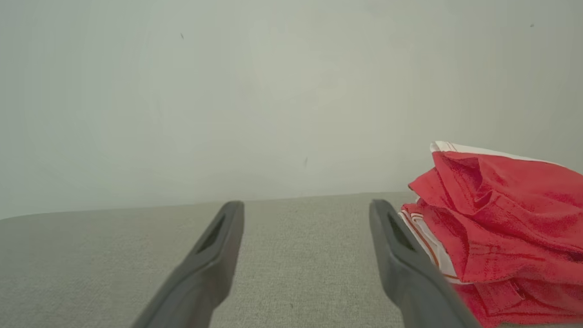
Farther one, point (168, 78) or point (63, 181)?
Point (63, 181)
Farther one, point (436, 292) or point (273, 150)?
Point (273, 150)
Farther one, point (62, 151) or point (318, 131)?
Point (62, 151)
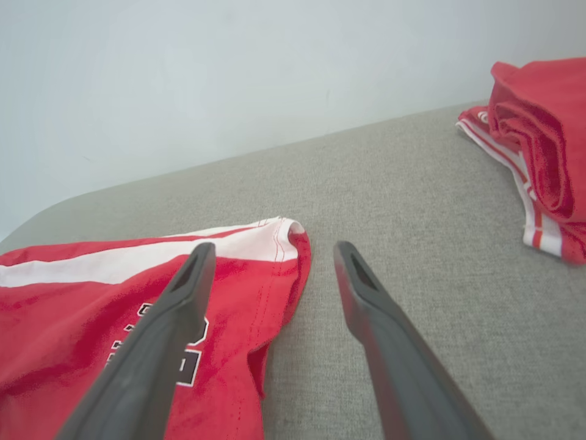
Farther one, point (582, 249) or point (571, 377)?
Point (582, 249)
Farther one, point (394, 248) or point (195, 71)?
Point (195, 71)
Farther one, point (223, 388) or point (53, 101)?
Point (53, 101)
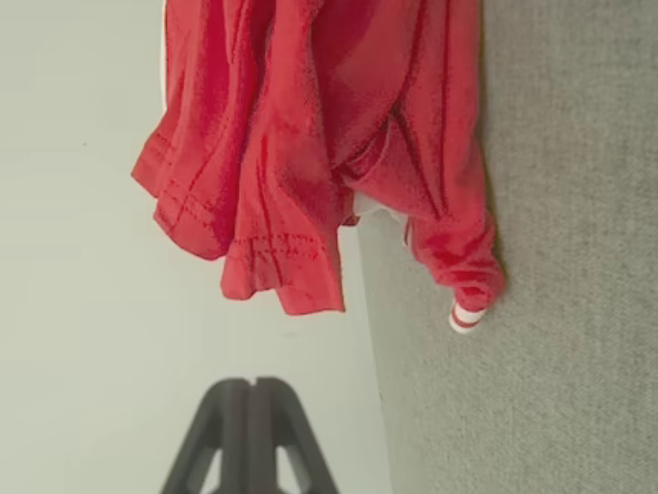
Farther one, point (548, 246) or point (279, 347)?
Point (279, 347)
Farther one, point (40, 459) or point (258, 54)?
Point (40, 459)
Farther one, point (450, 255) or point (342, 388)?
Point (342, 388)
